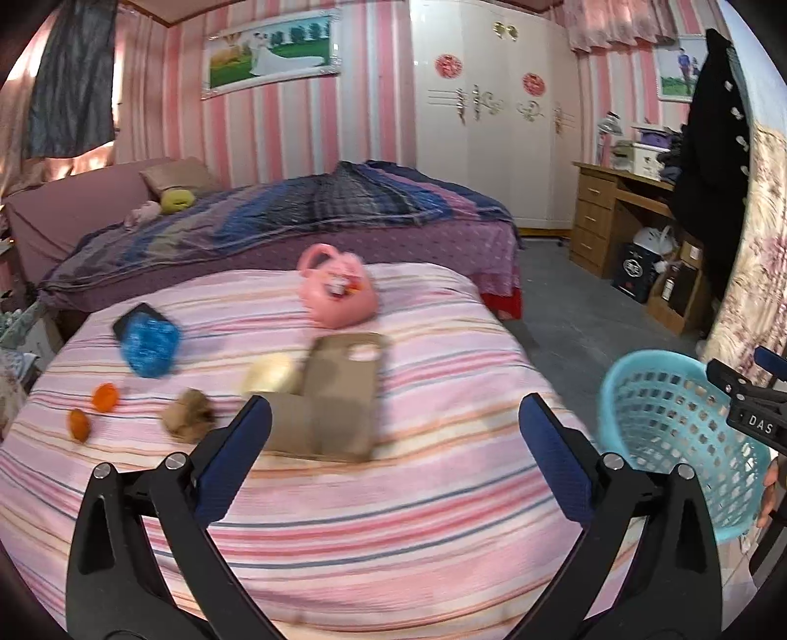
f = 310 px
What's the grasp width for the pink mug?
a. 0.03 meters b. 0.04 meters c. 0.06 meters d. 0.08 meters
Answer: d
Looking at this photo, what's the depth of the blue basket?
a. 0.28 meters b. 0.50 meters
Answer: a
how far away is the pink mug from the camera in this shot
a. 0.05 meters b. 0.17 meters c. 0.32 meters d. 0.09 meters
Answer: c
